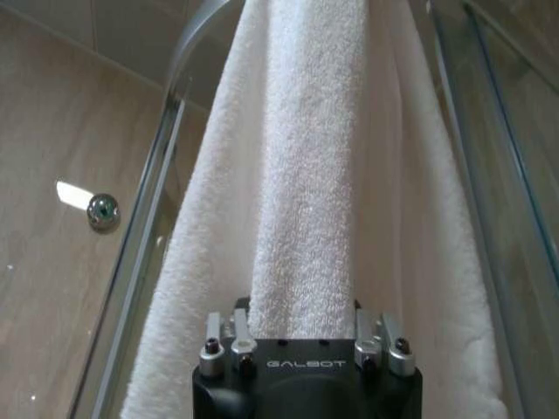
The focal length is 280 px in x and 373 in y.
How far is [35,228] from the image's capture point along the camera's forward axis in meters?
0.813

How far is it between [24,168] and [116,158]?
242mm

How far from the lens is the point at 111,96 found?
105.0cm

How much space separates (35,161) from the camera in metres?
0.872

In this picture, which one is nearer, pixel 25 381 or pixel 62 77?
pixel 25 381

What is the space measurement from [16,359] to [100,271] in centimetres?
23.2

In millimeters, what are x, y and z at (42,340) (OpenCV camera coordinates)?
(-615, 248, 731)

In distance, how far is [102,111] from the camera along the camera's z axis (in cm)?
101.7

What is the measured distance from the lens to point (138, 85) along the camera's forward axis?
3.650ft

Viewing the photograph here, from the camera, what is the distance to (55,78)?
984 millimetres

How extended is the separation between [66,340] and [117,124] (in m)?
0.564

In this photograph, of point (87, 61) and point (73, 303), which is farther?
point (87, 61)

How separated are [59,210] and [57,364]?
337 millimetres

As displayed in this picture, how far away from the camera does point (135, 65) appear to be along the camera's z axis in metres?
1.093

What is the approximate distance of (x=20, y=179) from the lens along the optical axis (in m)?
0.840

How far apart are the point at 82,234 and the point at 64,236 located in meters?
0.045

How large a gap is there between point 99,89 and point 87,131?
0.146 m

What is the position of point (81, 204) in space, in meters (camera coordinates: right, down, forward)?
(-0.623, -0.020, 0.886)

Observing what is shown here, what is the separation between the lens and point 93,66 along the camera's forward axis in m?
1.058

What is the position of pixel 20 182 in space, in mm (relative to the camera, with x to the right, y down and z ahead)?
(-768, -68, 837)
